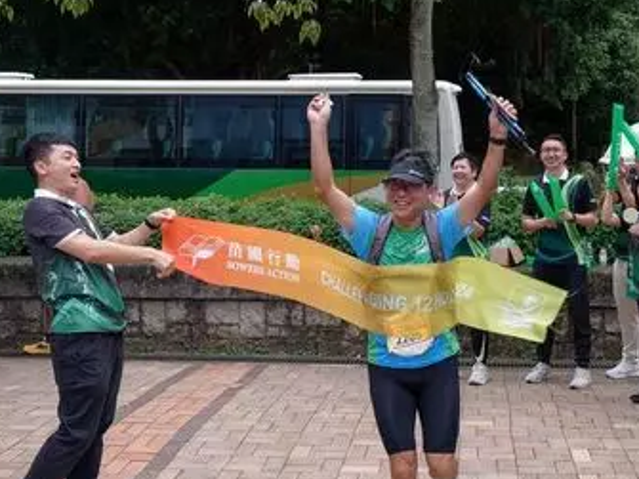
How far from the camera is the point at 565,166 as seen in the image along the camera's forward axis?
8975 mm

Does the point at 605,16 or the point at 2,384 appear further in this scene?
the point at 605,16

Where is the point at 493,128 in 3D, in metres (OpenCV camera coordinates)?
(0.70, -0.45, 4.80)

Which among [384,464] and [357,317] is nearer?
[357,317]

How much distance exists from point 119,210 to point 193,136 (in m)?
6.55

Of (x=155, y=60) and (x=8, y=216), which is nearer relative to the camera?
(x=8, y=216)

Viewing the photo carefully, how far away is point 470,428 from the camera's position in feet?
25.5

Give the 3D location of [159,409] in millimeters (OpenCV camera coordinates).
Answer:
(-1103, 1177, 8459)

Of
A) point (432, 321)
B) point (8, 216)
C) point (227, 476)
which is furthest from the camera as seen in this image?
point (8, 216)

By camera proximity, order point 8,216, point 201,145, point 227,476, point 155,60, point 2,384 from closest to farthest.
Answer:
point 227,476, point 2,384, point 8,216, point 201,145, point 155,60

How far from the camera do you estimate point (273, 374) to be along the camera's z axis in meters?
9.82

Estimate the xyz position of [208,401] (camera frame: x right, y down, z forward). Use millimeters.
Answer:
(-786, 1161, 8702)

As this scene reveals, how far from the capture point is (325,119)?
15.8 ft

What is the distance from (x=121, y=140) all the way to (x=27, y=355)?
779 cm

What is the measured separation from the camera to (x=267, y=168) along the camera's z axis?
17.6 m

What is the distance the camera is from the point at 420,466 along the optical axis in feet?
22.5

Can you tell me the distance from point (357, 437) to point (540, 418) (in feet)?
4.36

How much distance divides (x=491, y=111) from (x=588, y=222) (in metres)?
4.09

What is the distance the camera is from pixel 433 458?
5.00m

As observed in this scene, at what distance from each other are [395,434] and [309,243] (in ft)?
3.17

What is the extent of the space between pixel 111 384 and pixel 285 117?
12.4 meters

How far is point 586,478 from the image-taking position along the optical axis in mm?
6476

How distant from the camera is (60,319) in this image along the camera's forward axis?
17.2ft
